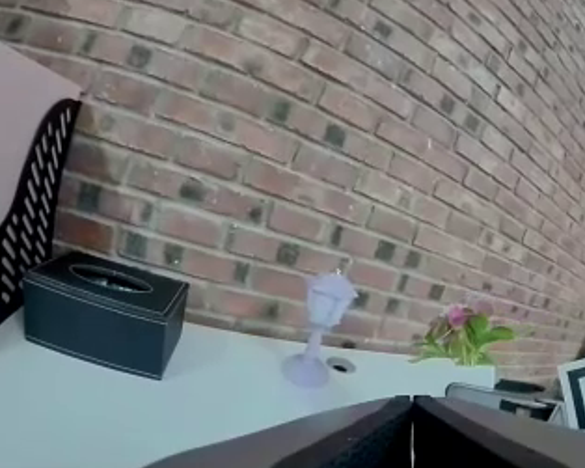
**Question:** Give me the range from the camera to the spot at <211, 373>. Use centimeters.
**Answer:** 41.2 centimeters

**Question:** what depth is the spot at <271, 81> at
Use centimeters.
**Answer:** 48.3 centimeters

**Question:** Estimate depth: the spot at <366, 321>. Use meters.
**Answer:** 0.598 meters

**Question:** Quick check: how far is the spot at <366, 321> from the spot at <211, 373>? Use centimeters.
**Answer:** 34.1 centimeters

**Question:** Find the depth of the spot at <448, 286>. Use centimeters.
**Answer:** 61.1 centimeters

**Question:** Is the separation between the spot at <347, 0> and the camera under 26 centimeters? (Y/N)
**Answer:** N

